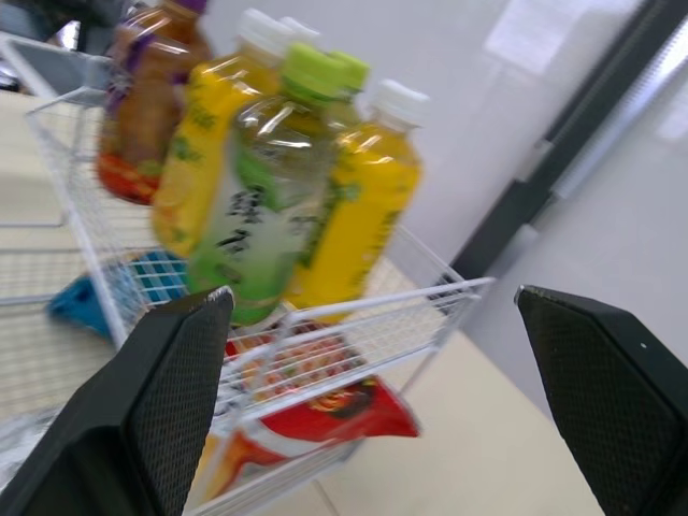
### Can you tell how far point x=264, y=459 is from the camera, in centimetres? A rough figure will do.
From the viewpoint of this photo, point x=264, y=459 is 28 cm away.

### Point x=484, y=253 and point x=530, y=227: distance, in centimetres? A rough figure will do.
The segment joining point x=484, y=253 and point x=530, y=227 has a length of 9 cm.

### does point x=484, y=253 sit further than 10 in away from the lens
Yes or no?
yes

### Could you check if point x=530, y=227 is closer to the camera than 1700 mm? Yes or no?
yes

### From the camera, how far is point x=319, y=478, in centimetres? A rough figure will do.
Point x=319, y=478 is at a depth of 34 cm.

